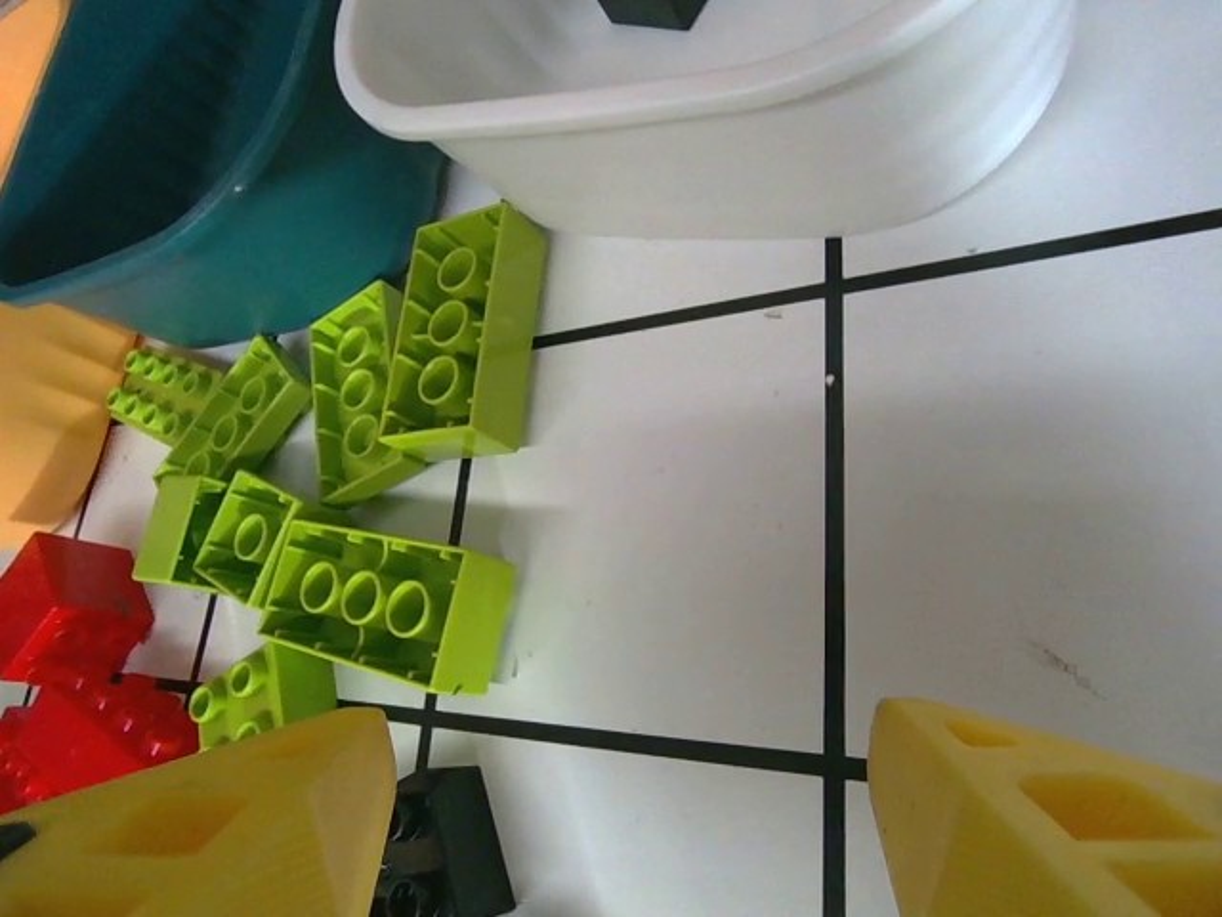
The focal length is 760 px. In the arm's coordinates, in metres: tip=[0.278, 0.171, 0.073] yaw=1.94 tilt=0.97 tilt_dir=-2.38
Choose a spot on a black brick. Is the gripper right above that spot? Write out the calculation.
Black brick: pixel (449, 841)
Spot straight below the gripper: (786, 759)
Gap right in the picture: about -0.069 m
Gap up in the picture: about -0.014 m
Picture right, in the arm's axes = (cos(yaw), sin(yaw)) = (cos(1.94), sin(1.94)) = (-0.361, 0.933)
Picture up, in the arm's axes = (-sin(yaw), cos(yaw)) = (-0.933, -0.361)
Move = gap right * picture right + gap up * picture up = -0.069 * (-0.361, 0.933) + (-0.014) * (-0.933, -0.361) = (0.038, -0.059) m
New position = tip + move = (0.278, 0.171) + (0.038, -0.059) = (0.316, 0.112) m
Distance to move = sqrt(0.038^2 + (-0.059)^2) = 0.070 m
Lined up (within 0.02 m)? 0.070 >= 0.02, so no
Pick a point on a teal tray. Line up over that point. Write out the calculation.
Teal tray: pixel (172, 172)
Spot straight below the gripper: (786, 759)
Gap right in the picture: about -0.225 m
Gap up in the picture: about 0.232 m
Picture right, in the arm's axes = (cos(yaw), sin(yaw)) = (cos(1.94), sin(1.94)) = (-0.361, 0.933)
Picture up, in the arm's axes = (-sin(yaw), cos(yaw)) = (-0.933, -0.361)
Move = gap right * picture right + gap up * picture up = -0.225 * (-0.361, 0.933) + 0.232 * (-0.933, -0.361) = (-0.135, -0.294) m
New position = tip + move = (0.278, 0.171) + (-0.135, -0.294) = (0.143, -0.123) m
Distance to move = sqrt((-0.135)^2 + (-0.294)^2) = 0.324 m
Lined up to begin with (within 0.02 m)? 0.324 >= 0.02, so no
